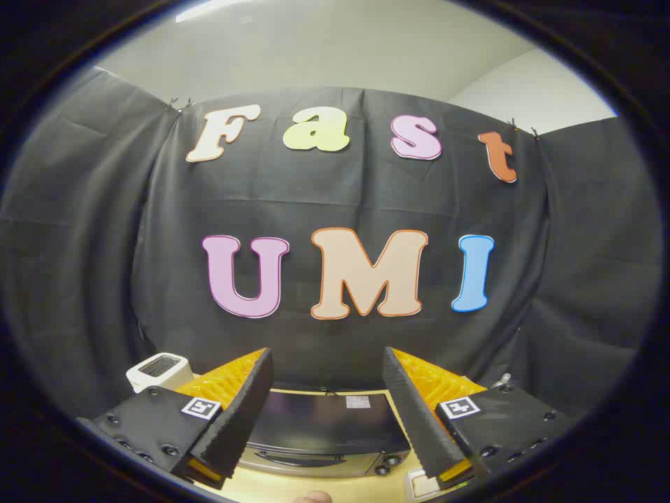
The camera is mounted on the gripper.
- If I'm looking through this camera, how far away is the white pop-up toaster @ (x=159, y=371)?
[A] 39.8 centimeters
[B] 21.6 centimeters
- A
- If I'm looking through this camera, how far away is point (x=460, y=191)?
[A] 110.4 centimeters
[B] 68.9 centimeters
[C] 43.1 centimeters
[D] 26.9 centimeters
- B
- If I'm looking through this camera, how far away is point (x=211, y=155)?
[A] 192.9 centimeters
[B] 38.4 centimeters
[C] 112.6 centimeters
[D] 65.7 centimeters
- D
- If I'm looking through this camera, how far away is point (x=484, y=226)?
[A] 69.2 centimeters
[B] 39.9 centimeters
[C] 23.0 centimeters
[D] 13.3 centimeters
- A
